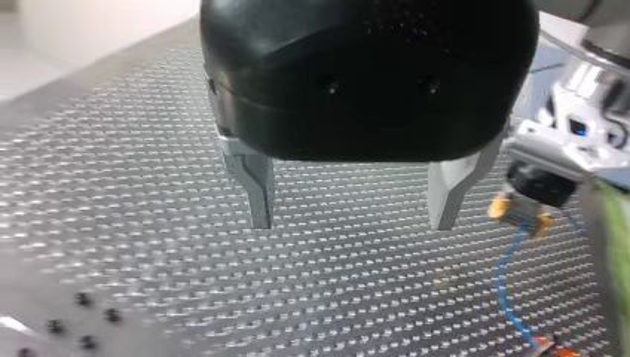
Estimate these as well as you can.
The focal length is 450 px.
From where the camera stands, is the spot at (x=220, y=275) or the spot at (x=115, y=338) closer? the spot at (x=115, y=338)
How far off is the spot at (x=128, y=174) from whoever took this picture? ~52 centimeters
What depth would a depth sensor at the camera report for the spot at (x=434, y=250)? ~57 centimeters
What is the depth value of the spot at (x=51, y=186)? ~47 centimeters
what depth is the spot at (x=329, y=274) at ~49 centimeters
Please tell me the depth of the spot at (x=415, y=332) as seen from the camera. ~46 centimeters
Using depth, how far is the spot at (x=329, y=274) from the spot at (x=415, y=332)? ~11 centimeters
